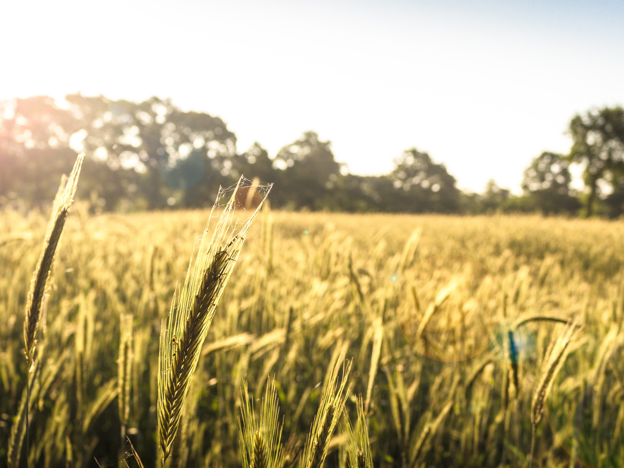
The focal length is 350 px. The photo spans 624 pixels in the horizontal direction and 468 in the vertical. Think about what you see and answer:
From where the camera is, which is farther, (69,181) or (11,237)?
(11,237)

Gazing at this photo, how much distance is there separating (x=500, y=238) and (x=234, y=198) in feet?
24.0

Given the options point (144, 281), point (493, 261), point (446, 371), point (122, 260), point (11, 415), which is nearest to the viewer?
point (11, 415)

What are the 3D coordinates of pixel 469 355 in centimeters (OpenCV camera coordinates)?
(62, 47, 139)

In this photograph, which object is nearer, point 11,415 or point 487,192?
point 11,415

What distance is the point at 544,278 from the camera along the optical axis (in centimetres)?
360

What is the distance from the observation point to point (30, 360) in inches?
16.9

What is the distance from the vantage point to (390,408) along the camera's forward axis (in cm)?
130

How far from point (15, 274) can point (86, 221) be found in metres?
0.87

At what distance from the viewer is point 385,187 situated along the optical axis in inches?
1284

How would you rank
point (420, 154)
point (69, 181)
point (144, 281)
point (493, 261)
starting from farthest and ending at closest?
point (420, 154)
point (493, 261)
point (144, 281)
point (69, 181)

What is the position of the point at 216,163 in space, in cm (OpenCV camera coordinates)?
(-488, -358, 1797)

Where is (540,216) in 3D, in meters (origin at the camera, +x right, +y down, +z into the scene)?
(6.74, -0.52, 10.52)

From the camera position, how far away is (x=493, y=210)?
28.5m

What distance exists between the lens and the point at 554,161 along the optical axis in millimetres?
41605

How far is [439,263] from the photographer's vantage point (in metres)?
3.95

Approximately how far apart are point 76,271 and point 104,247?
2.96ft

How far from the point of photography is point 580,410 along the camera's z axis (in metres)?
0.89

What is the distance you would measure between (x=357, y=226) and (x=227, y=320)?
6960 mm

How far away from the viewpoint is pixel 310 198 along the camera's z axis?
2484 cm

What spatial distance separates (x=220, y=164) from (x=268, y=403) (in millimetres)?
19201

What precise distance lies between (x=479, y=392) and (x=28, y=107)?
24.3 metres

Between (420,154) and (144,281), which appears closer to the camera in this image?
(144,281)
